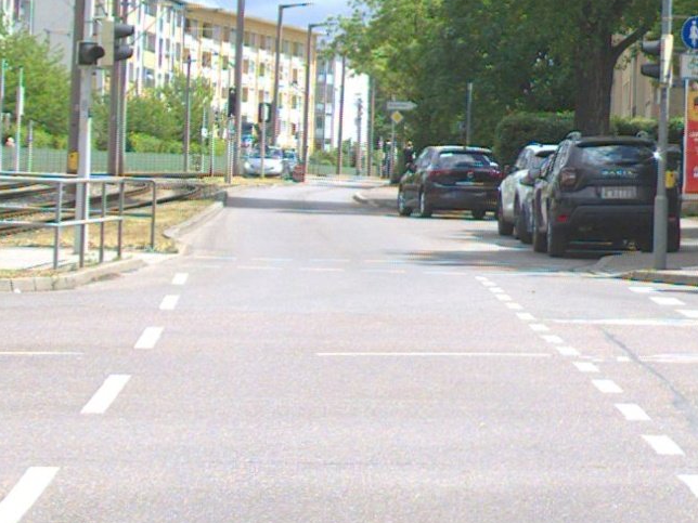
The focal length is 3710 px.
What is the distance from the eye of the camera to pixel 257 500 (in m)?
14.4

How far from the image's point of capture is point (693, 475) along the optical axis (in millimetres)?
15666

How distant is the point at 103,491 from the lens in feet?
48.5

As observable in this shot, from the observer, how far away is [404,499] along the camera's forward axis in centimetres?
1438

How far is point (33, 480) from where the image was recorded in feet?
49.4

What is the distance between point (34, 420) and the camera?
59.5 feet

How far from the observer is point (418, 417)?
1852 cm
